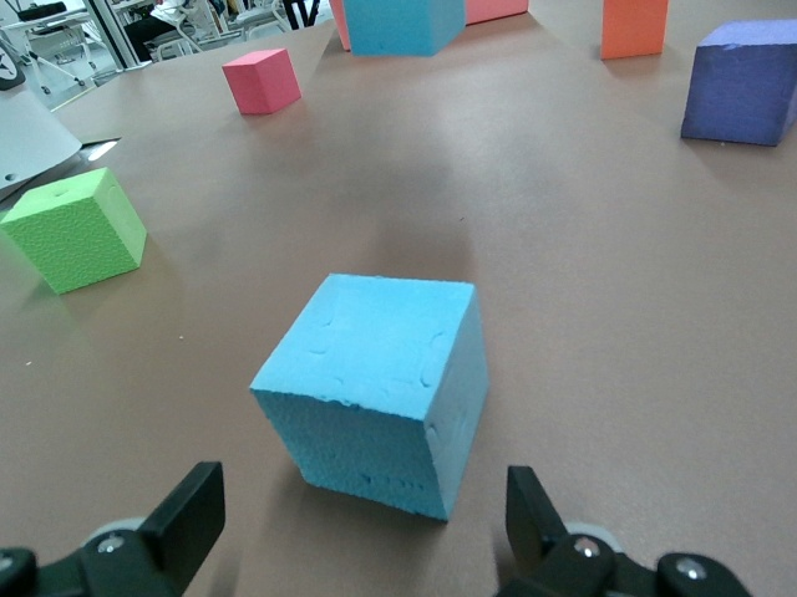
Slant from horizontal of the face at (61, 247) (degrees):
88 degrees
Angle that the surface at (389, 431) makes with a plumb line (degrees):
1 degree
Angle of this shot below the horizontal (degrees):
38 degrees
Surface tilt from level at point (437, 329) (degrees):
1 degree
